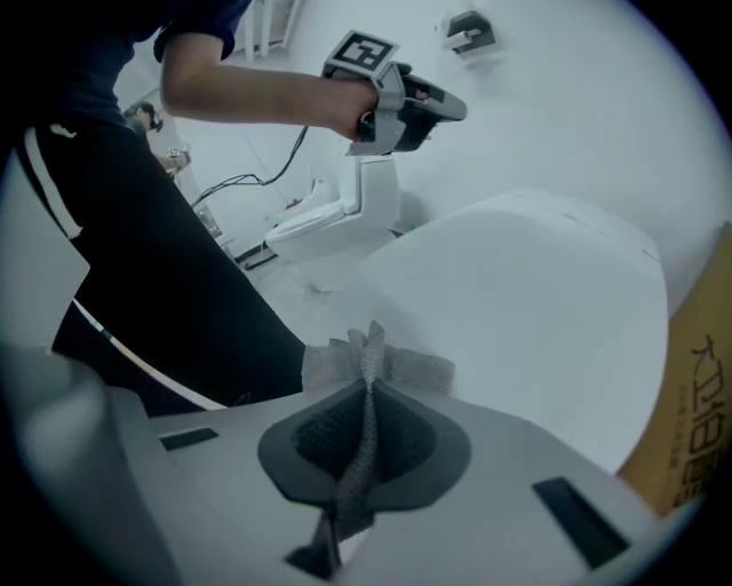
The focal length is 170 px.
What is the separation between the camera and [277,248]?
0.81 meters

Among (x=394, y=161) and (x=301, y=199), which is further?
(x=301, y=199)

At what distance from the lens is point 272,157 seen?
1.63 m

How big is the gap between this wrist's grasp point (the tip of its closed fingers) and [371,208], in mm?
832

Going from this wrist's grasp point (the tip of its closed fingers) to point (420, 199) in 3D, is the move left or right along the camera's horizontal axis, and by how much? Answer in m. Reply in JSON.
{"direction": "right", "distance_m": 0.314}

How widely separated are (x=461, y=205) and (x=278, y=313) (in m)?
1.21

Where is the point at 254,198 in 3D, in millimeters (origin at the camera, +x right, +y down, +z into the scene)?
(-1489, -1214, 1842)

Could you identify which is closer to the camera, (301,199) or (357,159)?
(357,159)

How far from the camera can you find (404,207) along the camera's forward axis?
111.5cm

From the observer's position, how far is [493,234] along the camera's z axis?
24.0 centimetres

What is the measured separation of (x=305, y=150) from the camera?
66.58 inches

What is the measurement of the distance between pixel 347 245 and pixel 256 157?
6.470ft

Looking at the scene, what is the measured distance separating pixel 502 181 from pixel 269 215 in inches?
97.03

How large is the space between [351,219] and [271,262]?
50.37 inches

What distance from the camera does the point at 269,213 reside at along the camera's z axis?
2.00 m

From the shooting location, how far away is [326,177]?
58.91 inches

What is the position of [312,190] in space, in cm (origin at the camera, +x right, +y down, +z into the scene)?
(-56.3, -101.0, 153.2)

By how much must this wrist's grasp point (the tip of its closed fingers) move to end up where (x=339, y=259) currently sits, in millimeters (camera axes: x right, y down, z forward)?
(-166, -242, 863)

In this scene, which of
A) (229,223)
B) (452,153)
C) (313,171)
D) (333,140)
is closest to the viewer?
(452,153)

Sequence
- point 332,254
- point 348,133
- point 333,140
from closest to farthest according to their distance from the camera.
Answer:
point 348,133 < point 332,254 < point 333,140

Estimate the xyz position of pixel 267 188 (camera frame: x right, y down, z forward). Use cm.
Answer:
(-130.3, -132.4, 182.3)

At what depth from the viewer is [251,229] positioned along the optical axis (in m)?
2.03

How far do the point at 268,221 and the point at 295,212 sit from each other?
737 mm

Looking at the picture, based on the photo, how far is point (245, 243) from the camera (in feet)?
6.86

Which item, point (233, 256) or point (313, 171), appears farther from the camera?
point (233, 256)

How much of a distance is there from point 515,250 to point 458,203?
0.69 metres

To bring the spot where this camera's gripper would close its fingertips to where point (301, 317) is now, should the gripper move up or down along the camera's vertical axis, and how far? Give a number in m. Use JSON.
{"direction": "down", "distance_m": 0.094}
